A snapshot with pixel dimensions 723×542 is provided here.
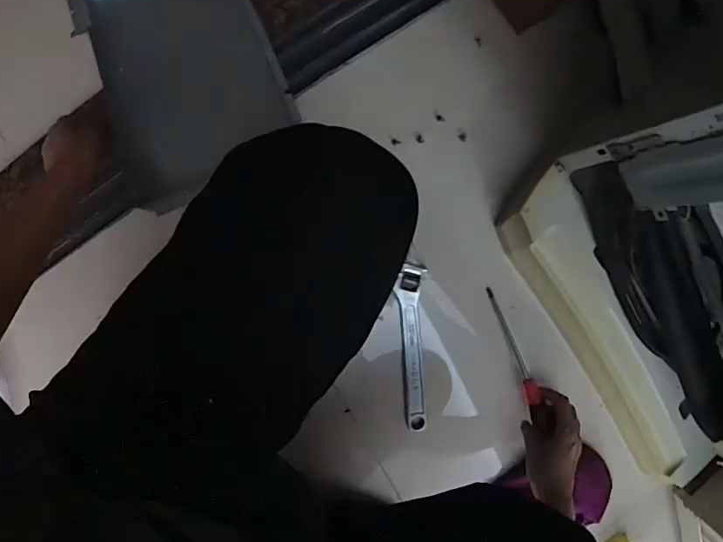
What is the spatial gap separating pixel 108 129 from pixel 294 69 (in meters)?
0.259

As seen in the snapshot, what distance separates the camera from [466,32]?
2.118 ft

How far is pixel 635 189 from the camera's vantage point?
0.472 metres

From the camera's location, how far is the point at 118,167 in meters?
0.627

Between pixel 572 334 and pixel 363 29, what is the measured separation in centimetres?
46.4

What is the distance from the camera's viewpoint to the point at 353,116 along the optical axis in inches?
25.48

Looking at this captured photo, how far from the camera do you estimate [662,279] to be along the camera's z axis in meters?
0.554

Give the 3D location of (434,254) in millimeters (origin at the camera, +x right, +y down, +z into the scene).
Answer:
(91, -20, 660)

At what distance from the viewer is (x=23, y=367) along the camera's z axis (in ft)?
1.927

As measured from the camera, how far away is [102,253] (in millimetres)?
615

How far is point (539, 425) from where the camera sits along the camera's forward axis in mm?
630

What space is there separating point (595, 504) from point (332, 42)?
2.421ft

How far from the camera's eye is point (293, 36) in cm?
63.5

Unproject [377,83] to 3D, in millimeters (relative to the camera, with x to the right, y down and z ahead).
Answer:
(30, -231, 646)

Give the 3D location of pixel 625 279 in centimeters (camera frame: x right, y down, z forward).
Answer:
(32.7, 0.9, 59.4)
